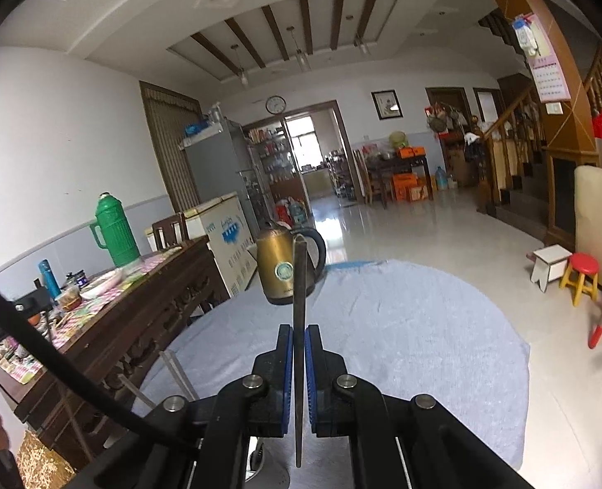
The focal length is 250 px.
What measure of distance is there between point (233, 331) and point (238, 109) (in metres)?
4.865

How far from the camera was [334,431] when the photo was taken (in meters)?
0.063

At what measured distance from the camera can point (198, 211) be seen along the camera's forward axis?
1.803m

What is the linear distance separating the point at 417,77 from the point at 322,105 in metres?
2.087

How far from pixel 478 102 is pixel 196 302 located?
623.7cm

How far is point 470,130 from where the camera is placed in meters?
4.157

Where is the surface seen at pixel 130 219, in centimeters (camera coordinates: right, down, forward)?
(-147.8, -24.8, 184.8)

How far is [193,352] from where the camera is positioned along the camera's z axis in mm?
601

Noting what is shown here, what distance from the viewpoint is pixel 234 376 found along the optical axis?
19.06 inches

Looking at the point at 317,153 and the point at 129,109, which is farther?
the point at 317,153

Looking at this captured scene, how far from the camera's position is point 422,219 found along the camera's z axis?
3.020 metres

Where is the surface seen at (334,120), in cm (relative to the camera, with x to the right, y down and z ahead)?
(65.2, -244.5, 456.3)

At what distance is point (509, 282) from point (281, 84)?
186.88 inches

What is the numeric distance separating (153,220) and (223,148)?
1.299 m

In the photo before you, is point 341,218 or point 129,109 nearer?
point 129,109

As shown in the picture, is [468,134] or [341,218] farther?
[341,218]

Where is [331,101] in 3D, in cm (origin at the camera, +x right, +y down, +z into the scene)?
(57.9, -273.0, 427.9)

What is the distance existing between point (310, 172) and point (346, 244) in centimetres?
263.9

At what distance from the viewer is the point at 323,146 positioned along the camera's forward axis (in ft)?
15.924

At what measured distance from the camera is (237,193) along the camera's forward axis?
10.089ft

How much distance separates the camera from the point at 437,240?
2.331 m

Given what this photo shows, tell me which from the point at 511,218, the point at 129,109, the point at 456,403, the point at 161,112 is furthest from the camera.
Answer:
the point at 161,112

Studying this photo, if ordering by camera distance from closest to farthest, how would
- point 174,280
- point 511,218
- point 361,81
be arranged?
point 174,280
point 511,218
point 361,81
